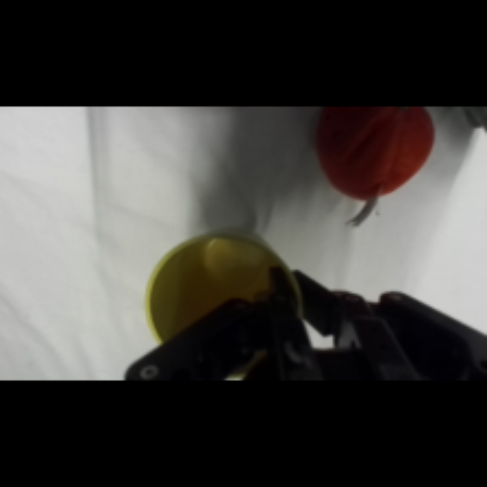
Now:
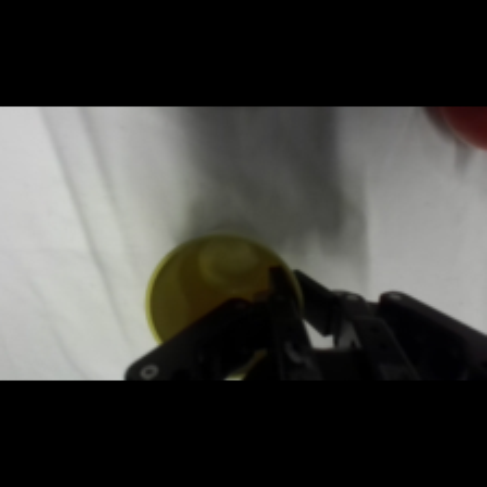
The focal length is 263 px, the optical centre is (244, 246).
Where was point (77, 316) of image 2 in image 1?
[0, 231]
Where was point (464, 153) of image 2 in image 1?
[335, 188]
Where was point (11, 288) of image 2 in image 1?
out of view
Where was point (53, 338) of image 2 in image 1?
out of view
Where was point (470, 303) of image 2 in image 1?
hidden
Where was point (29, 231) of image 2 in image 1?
out of view
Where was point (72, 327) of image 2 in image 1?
out of view
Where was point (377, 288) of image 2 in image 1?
hidden
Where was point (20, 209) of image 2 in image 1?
out of view
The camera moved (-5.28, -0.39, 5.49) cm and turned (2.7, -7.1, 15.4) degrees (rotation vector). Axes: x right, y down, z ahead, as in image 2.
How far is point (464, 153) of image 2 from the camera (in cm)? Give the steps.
Same point in image 1: (335, 188)
Lens distortion: small
Without the rotation = (335, 188) rotated by (-2.7, 7.1, -15.4) degrees = (353, 171)
Shift in x = 353 - 464 = -111 px
Pixels from centre = 353 - 244 = 109 px
Depth = (focal length · move right - pixels from centre · move ahead) / shift = (263 · (-5.28) - 109 · 5.49) / (-111) = (-1388.64 - 598.41) / (-111) = -1987.05 / (-111) = 17.9 cm
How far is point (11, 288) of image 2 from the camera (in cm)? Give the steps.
Same point in image 1: out of view, so can't triangulate
Depth ≈ 21.6 cm
